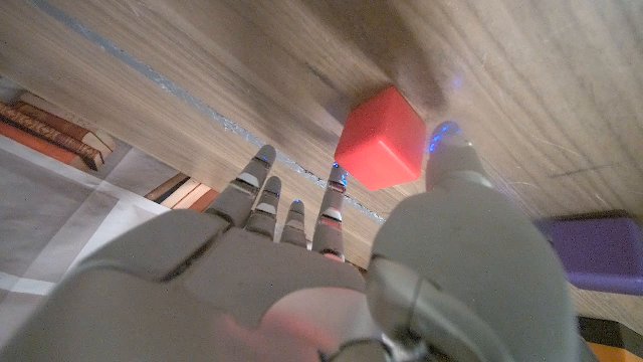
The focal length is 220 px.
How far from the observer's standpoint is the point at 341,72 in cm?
14.2

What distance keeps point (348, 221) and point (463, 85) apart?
0.248 m

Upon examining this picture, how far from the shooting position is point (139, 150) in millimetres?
404

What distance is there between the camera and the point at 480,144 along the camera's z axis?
151 mm

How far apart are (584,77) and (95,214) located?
55.3cm

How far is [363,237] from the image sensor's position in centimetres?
38.9

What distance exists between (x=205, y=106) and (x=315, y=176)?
13.0 centimetres

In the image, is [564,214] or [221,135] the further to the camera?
[221,135]

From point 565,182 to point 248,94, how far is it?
0.240m

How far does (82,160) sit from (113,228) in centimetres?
11.5

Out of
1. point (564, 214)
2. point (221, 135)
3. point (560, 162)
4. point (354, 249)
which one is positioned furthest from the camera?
point (354, 249)

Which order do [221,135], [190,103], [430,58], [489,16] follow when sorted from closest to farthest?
[489,16], [430,58], [190,103], [221,135]

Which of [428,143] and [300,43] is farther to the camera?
[428,143]

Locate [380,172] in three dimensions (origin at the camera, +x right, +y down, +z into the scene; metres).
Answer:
(0.034, -0.009, 0.137)

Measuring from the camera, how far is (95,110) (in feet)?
1.034

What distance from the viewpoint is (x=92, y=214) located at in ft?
1.169

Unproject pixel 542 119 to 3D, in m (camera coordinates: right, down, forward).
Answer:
(0.120, -0.036, 0.125)

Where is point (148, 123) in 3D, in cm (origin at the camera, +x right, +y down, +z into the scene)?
(-23.3, -8.0, 29.6)

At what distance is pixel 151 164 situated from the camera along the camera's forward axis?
1.337 ft

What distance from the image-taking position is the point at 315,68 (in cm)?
14.6

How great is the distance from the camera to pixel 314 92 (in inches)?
6.37

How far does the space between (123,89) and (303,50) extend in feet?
0.779

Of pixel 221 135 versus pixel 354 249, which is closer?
pixel 221 135
